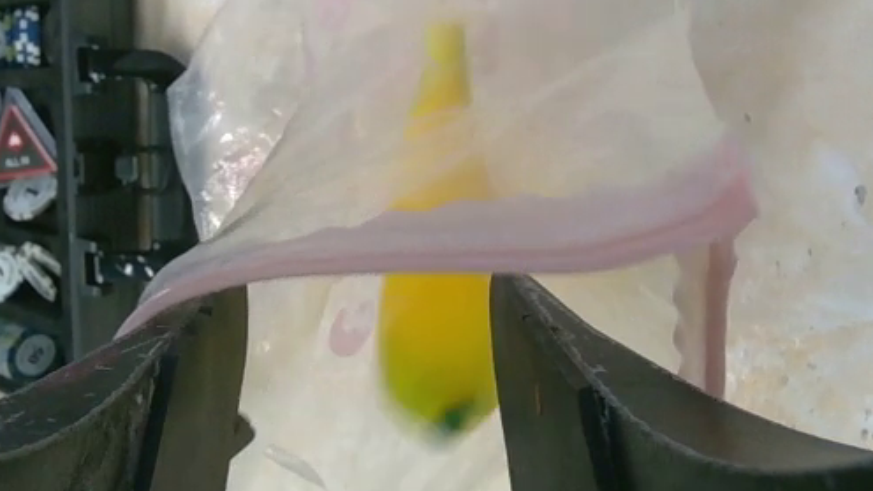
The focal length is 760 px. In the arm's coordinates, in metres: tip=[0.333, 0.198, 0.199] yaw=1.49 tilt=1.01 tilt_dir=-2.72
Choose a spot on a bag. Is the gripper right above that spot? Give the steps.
Bag: pixel (523, 46)
Where the gripper would land: (657, 217)
Error right in the image ≈ -0.057 m
Error up in the image ≈ 0.070 m
Image right, in the arm's axes = (cos(yaw), sin(yaw)) = (cos(1.49), sin(1.49)) = (0.081, 0.997)
Image up, in the arm's axes = (-sin(yaw), cos(yaw)) = (-0.997, 0.081)
Move = error right * image right + error up * image up = -0.057 * (0.081, 0.997) + 0.070 * (-0.997, 0.081) = (-0.074, -0.051) m
New position = tip + move = (0.333, 0.198) + (-0.074, -0.051) = (0.259, 0.147) m
Length of the move = sqrt((-0.074)^2 + (-0.051)^2) = 0.090 m
Lined up (within 0.02 m)? 0.090 >= 0.02, so no
